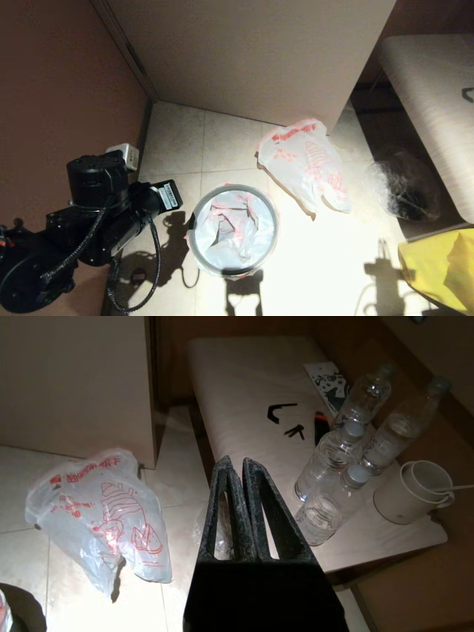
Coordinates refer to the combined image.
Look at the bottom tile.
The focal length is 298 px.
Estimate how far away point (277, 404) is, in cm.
74.2
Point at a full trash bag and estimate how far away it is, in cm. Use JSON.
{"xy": [101, 515], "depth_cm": 85.5}
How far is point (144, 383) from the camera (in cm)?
74.4
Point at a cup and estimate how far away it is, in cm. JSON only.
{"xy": [414, 492], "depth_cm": 52.3}
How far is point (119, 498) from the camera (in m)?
0.869
